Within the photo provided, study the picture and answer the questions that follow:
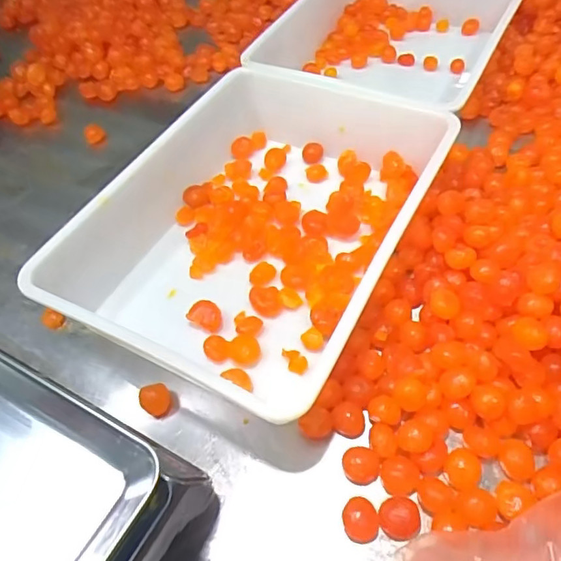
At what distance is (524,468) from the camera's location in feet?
1.367

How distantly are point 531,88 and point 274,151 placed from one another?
0.375 meters

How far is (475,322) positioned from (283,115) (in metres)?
0.367

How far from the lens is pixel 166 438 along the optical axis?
0.466 metres

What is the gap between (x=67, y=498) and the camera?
312mm

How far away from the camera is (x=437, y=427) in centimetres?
43.8

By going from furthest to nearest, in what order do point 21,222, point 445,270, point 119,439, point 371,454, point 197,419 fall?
point 21,222
point 445,270
point 197,419
point 371,454
point 119,439

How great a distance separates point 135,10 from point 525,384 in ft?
2.886

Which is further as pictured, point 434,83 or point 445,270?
point 434,83

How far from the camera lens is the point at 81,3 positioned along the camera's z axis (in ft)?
2.995

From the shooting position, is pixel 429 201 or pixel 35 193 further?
pixel 35 193

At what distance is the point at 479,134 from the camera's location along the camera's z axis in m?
0.701

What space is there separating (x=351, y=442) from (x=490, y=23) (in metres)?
0.754

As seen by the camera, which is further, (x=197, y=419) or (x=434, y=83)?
(x=434, y=83)

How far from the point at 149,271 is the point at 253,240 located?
4.85 inches

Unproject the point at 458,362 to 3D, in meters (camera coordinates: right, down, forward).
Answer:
(0.162, 0.074, 0.457)

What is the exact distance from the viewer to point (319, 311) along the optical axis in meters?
0.512

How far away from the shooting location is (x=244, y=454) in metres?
0.455

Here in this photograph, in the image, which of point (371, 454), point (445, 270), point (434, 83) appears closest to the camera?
point (371, 454)

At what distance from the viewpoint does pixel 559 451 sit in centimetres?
42.3

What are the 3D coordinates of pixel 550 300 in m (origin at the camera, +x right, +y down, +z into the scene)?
(0.257, 0.019, 0.479)

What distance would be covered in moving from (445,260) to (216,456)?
0.307 meters

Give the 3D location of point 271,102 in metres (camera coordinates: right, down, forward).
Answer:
(-0.011, -0.233, 0.656)
